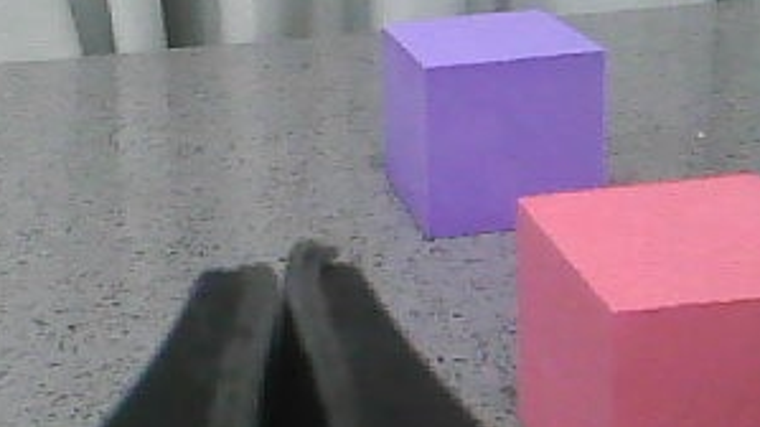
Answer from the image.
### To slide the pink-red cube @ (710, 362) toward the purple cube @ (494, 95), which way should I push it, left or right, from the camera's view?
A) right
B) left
B

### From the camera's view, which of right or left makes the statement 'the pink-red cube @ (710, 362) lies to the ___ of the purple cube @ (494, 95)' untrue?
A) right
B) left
B

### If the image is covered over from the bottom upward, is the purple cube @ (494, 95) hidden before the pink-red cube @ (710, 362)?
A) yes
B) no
B

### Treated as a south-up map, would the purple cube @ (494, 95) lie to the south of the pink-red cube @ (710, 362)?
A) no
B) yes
B

